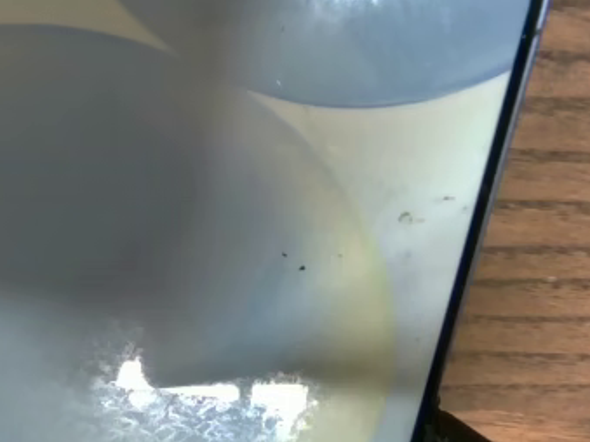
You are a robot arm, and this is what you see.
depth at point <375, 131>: 2.8 in
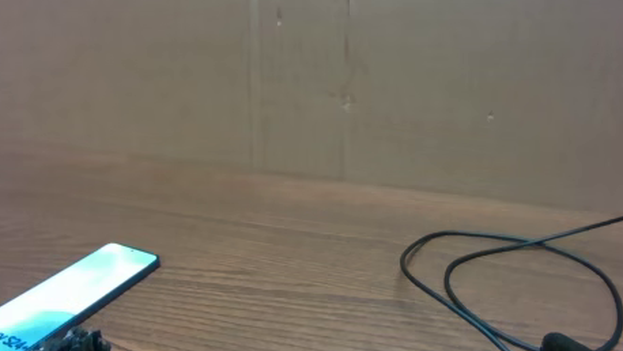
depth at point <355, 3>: 22.8 in
